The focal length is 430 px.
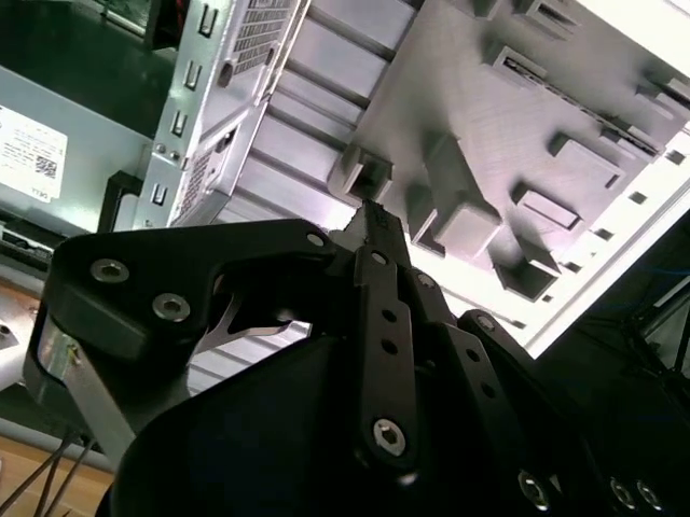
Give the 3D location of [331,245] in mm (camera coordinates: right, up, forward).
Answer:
(-3, 3, 119)

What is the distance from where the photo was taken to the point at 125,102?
0.33 metres

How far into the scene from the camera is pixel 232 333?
10.5cm

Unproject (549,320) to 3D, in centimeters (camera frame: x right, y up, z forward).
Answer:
(20.8, -6.6, 42.9)

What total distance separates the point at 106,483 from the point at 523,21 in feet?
3.47

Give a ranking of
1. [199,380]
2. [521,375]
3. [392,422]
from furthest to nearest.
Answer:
1. [199,380]
2. [521,375]
3. [392,422]

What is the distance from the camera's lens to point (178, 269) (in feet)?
0.28

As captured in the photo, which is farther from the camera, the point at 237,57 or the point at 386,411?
the point at 237,57

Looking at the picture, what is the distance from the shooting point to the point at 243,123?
0.34 meters

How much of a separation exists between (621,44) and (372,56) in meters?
0.17

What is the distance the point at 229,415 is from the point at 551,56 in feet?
1.10

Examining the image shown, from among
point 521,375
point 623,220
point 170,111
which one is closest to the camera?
point 521,375

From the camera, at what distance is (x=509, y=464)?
6.9cm

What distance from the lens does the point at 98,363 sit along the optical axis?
0.07 meters

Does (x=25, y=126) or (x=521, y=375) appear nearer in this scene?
(x=521, y=375)

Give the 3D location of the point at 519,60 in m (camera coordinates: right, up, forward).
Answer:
(0.118, 0.131, 0.285)

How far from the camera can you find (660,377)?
1.14 metres

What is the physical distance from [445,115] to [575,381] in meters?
1.46

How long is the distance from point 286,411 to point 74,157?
0.20 m

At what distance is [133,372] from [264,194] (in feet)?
1.05

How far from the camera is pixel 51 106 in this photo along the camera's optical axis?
19.8cm

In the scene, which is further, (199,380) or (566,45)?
(199,380)

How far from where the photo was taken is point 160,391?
7.4 centimetres
